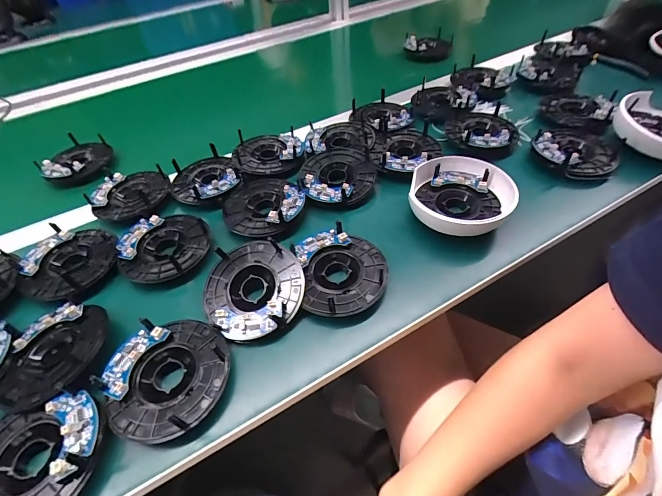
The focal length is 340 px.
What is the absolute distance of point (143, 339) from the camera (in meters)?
0.31

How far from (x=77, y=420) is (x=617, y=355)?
406 mm

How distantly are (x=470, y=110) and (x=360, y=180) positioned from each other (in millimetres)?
258

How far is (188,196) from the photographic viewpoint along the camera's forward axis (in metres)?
0.45

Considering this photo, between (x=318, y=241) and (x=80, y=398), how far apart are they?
0.25 metres

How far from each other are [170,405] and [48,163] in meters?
0.46

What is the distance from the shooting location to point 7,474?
0.25 metres

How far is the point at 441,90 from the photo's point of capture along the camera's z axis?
0.62 meters

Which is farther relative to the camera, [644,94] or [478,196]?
[644,94]

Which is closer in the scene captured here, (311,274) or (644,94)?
(311,274)

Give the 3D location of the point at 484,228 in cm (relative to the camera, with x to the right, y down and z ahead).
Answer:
(16.3, -2.0, 36.4)

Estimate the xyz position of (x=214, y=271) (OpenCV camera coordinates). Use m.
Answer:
(-0.122, 0.025, 0.361)

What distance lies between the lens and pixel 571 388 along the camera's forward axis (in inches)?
10.64

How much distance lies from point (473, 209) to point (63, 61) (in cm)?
152.2

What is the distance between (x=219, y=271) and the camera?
1.182 feet

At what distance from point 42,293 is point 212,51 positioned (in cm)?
87.0

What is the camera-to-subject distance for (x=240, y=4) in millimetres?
1265

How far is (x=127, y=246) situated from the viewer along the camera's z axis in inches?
15.30

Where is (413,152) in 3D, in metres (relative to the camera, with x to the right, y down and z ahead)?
(0.118, -0.138, 0.496)

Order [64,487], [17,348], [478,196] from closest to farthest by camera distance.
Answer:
[64,487]
[17,348]
[478,196]

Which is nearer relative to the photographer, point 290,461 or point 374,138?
point 374,138

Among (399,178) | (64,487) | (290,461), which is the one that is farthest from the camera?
(290,461)

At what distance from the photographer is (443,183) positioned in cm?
42.7
